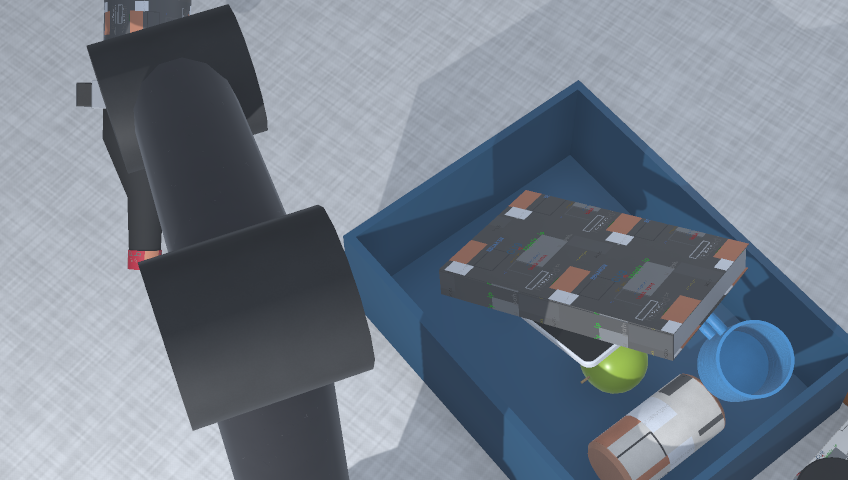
Measure the straight-line distance from point (328, 107) to the book at (596, 272).
(A) 0.44 m (B) 0.22 m

(A)

Estimate how far the mug at (744, 359) lies from the can at (658, 432) in the physical scene.
(A) 0.07 m (B) 0.11 m

(B)

From where this photo was taken, how far away is the book at (596, 272)?
(A) 2.77 m (B) 1.40 m (C) 0.71 m (D) 5.46 m

(B)

Give me the depth of the can at (658, 432).
(A) 1.43 m (B) 0.92 m (C) 2.22 m

(A)

Give me the range from the camera to the mug at (744, 359).
(A) 0.74 m (B) 2.86 m (C) 1.45 m

(C)

What's the distance to point (422, 436) from the camera position?
(A) 2.77 m (B) 0.45 m (C) 1.50 m (D) 0.82 m

(C)

